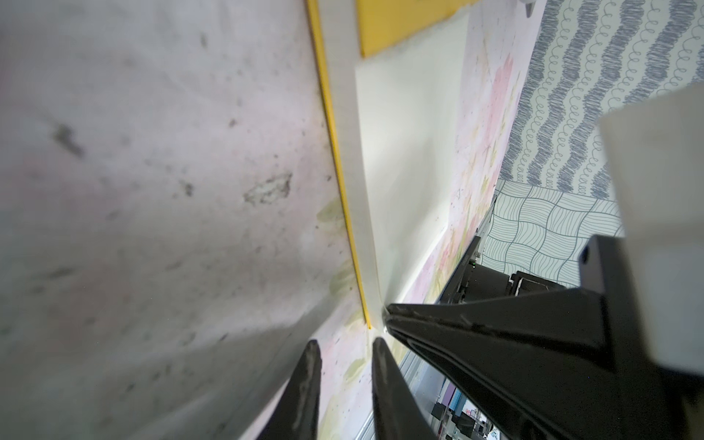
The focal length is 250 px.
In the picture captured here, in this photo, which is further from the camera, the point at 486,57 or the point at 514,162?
the point at 514,162

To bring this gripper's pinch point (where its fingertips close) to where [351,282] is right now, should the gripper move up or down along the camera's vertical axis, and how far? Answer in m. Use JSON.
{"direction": "up", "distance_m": 0.021}

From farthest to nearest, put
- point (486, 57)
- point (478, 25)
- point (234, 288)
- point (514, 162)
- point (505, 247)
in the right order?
1. point (505, 247)
2. point (514, 162)
3. point (486, 57)
4. point (478, 25)
5. point (234, 288)

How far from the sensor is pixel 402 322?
0.116m

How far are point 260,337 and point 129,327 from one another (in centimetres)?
3.6

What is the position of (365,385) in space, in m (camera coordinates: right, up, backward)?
(0.013, -0.112, -0.172)

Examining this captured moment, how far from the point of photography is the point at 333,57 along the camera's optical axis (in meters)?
0.063

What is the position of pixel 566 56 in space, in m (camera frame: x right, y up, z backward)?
(0.431, 0.289, -0.481)

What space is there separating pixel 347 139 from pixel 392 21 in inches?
1.25

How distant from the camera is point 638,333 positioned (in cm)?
7.4

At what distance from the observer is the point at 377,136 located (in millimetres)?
82

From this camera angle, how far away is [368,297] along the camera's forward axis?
125 mm

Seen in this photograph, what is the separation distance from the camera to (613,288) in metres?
0.083

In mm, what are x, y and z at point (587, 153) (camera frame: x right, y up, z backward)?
(496, 116, -504)

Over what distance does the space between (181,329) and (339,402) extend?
12.1 centimetres

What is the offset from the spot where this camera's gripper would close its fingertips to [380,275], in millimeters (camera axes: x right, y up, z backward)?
(16, 24, -19)

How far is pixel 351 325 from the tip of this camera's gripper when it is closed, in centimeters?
3.1

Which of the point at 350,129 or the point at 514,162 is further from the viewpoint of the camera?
the point at 514,162

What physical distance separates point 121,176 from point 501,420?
0.152 m

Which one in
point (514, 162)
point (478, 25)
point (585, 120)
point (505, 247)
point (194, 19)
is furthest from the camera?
point (505, 247)

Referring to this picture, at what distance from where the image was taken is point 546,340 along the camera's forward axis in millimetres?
84

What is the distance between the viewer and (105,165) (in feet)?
0.124

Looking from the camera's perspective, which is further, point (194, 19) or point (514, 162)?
point (514, 162)

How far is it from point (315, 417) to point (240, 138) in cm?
8.5

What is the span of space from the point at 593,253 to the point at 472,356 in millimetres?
61

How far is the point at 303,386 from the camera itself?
0.232 feet

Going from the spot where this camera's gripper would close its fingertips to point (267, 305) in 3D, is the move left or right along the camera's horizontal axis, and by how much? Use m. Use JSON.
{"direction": "left", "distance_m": 0.024}
